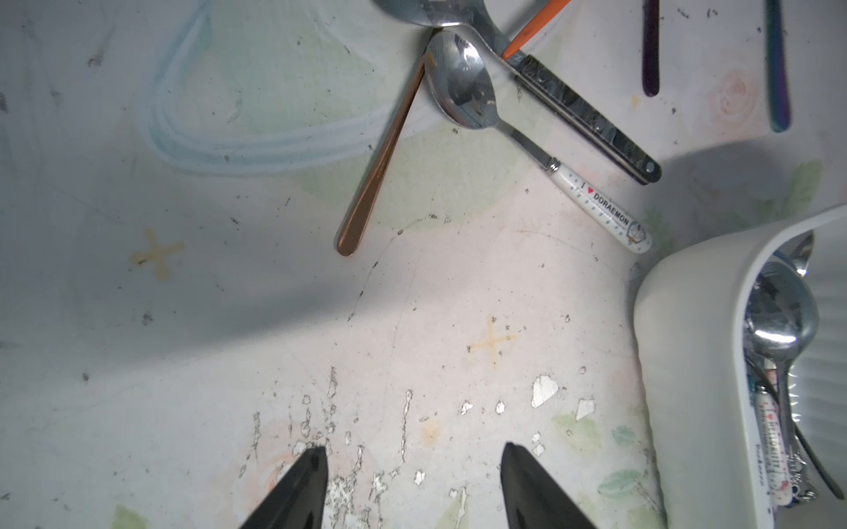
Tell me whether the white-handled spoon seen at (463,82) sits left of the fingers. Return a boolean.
False

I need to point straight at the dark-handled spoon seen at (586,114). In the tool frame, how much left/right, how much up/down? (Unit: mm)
Shift 101 mm to the right and 88 mm up.

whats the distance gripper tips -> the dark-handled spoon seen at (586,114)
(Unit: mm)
191 mm away.

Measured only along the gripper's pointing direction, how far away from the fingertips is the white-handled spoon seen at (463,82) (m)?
0.129 m from the fingertips.

